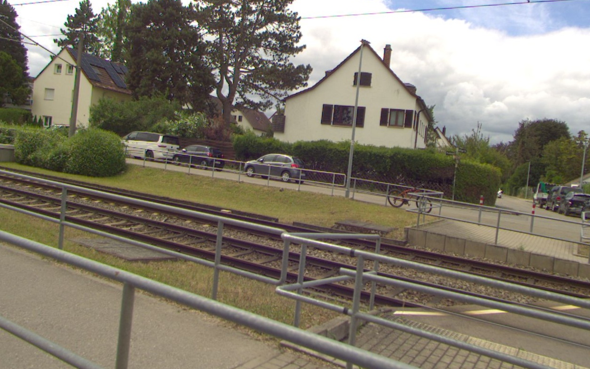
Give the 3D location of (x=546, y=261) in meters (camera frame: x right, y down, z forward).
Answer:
(5.85, 1.73, 10.79)

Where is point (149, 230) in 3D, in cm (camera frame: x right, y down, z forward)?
(-340, 103, 1099)

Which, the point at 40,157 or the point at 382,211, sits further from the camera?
the point at 40,157

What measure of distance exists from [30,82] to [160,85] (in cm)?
2897

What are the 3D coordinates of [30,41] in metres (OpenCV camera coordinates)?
(-12.51, -6.54, 22.19)

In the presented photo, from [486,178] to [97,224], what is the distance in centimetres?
2054

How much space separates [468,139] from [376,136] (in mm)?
6258

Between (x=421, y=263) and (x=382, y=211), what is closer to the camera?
(x=421, y=263)

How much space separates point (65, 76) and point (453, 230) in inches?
1933

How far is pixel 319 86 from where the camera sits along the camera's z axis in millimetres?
34964

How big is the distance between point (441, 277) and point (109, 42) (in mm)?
81910

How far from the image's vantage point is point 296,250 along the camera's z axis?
1035 cm

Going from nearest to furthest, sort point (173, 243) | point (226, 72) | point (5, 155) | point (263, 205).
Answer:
point (173, 243)
point (263, 205)
point (5, 155)
point (226, 72)

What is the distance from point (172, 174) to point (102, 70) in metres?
36.2

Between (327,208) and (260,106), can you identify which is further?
(260,106)

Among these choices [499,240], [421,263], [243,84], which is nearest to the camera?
[421,263]

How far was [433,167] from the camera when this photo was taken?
24935 millimetres

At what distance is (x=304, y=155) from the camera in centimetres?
2873

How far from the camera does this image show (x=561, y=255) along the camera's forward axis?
11932 millimetres

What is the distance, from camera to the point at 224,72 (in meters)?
49.2

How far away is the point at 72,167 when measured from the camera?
920 inches

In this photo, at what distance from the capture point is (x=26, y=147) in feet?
82.9

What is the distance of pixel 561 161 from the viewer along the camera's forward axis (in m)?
53.0
